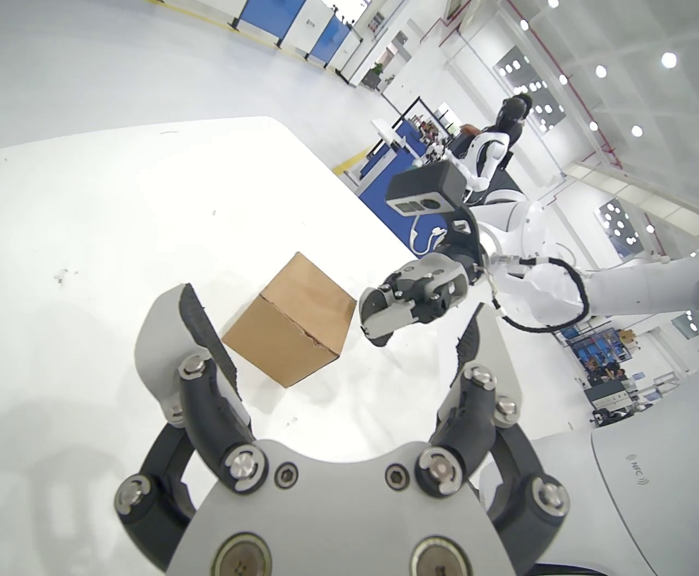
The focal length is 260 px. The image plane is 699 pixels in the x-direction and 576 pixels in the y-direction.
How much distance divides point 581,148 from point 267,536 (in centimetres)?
882.6

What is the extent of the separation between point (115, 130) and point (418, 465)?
42.9 cm

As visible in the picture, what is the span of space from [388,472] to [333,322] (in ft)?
0.570

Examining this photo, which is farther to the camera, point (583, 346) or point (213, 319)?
point (583, 346)

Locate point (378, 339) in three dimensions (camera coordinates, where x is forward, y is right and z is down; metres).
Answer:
(0.256, 0.038, 0.044)

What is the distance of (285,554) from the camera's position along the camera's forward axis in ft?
0.144

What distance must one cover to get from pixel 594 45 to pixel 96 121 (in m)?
7.765

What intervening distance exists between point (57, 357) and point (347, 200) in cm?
58.9

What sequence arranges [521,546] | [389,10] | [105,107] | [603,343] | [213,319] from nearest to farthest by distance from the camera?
[521,546] → [213,319] → [105,107] → [389,10] → [603,343]

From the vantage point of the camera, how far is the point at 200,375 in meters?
0.072

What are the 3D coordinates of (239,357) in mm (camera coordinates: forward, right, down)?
(243, -94, 59)

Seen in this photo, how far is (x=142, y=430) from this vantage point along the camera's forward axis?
0.167 m

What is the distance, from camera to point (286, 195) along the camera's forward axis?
0.466m

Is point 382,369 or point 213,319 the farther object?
point 382,369

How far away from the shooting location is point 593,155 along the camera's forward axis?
573.2cm

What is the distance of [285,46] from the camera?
4.024 meters

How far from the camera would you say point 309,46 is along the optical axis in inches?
170.69

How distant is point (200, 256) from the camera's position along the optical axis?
0.273 meters

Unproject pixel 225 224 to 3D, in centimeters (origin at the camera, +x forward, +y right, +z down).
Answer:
(32.6, -14.3, -8.9)

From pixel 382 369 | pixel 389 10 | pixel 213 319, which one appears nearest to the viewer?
pixel 213 319

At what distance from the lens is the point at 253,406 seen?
0.744 feet

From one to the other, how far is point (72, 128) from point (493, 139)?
2.563 metres

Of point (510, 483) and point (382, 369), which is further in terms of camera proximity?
point (382, 369)
